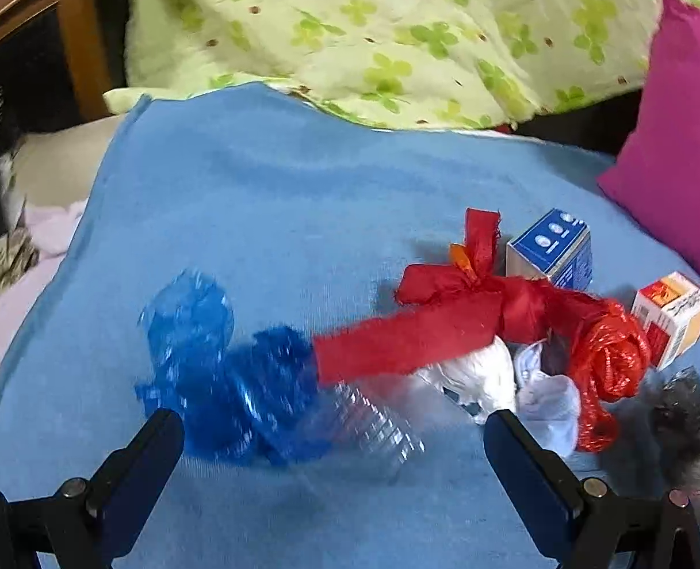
Who is nearer to the camera, the point at (424, 396) or the point at (160, 330)?
the point at (160, 330)
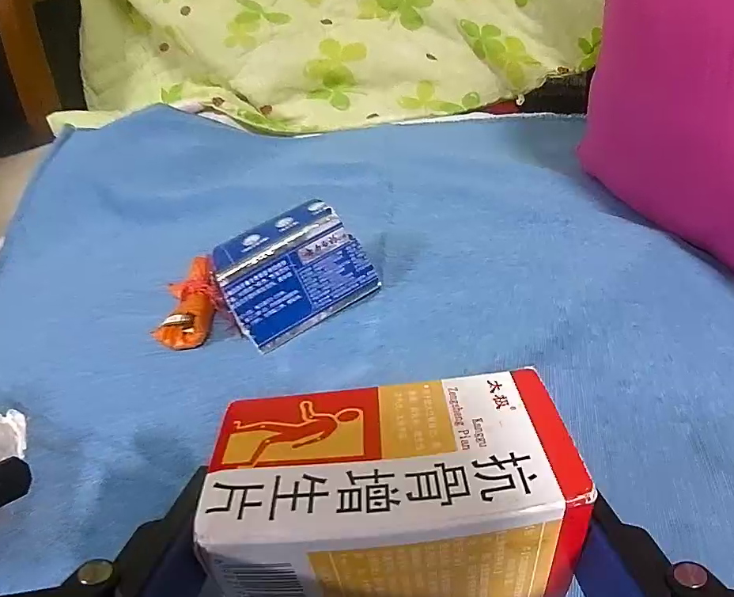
Who is nearer to the camera, the point at (682, 319) or the point at (406, 560)?
the point at (406, 560)
